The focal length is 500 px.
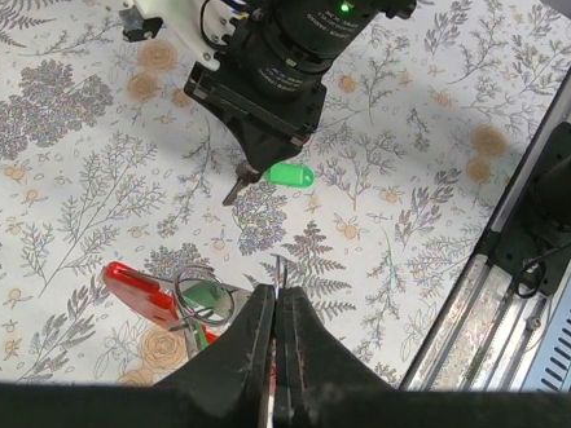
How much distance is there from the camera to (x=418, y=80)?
0.556 m

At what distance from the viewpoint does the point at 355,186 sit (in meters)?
0.491

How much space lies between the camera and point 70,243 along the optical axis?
42.5cm

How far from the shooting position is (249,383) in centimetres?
7.5

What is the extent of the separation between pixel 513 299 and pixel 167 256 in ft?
1.061

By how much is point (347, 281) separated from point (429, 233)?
98 millimetres

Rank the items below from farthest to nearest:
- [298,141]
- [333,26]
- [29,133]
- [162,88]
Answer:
[162,88], [29,133], [298,141], [333,26]

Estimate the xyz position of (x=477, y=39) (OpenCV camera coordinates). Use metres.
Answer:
(0.225, -0.205, 0.596)

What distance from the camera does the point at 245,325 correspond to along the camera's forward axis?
106 millimetres

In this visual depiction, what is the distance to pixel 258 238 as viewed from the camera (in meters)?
0.454

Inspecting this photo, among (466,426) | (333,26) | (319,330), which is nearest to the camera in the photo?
(466,426)

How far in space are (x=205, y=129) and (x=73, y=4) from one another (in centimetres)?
19.6

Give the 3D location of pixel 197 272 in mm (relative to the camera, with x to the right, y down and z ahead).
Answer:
(-76, 50, 433)

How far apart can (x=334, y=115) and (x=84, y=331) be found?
312 mm

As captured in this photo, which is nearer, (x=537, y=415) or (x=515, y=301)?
(x=537, y=415)

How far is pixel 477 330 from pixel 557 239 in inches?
5.01

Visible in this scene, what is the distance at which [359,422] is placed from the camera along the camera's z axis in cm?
3.1

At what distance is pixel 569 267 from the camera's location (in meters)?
0.497

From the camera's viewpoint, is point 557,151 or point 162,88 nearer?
point 162,88

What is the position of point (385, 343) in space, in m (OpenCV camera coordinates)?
(0.087, 0.113, 0.436)

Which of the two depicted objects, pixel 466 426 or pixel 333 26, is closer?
pixel 466 426

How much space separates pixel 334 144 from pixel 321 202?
6.6 cm

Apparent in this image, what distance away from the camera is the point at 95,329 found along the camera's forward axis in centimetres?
40.1
